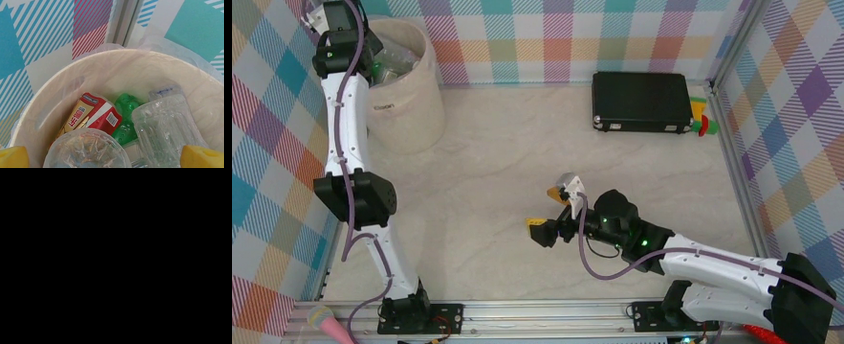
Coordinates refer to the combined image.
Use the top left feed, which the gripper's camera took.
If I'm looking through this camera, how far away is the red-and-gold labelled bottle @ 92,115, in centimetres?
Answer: 21.6 centimetres.
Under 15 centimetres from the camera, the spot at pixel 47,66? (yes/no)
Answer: No.
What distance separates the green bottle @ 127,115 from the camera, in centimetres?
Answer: 26.0 centimetres.
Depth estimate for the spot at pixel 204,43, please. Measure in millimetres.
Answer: 286 millimetres.
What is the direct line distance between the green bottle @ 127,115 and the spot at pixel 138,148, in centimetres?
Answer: 5.3 centimetres.
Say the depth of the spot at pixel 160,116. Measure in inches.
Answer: 7.3 inches.
